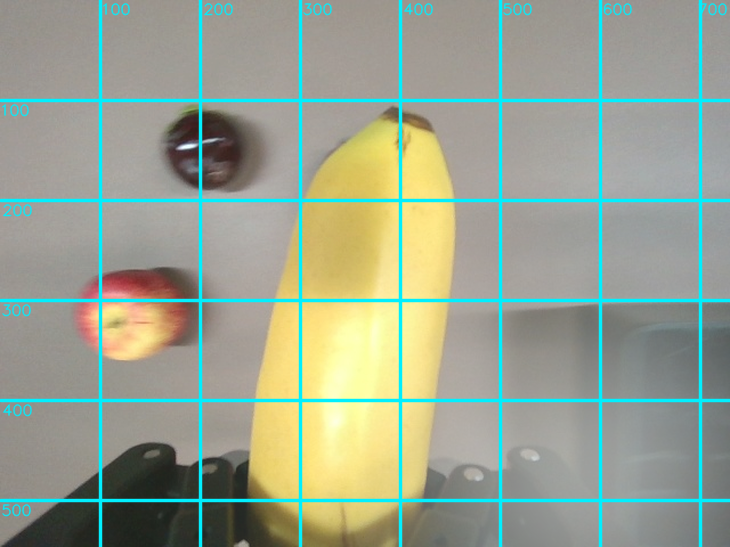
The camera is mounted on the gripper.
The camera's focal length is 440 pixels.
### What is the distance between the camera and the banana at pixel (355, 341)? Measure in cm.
Approximately 9.3 cm

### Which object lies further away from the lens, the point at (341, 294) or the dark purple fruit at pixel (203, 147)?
The dark purple fruit at pixel (203, 147)

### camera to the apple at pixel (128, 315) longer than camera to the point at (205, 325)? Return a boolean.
False

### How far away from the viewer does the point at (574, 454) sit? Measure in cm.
Approximately 38.3 cm

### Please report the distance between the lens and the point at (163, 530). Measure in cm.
Approximately 9.4 cm

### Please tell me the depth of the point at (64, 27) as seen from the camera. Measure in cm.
Approximately 36.8 cm

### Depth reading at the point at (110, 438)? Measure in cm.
Approximately 41.9 cm

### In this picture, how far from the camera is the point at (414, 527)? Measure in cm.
Approximately 9.9 cm

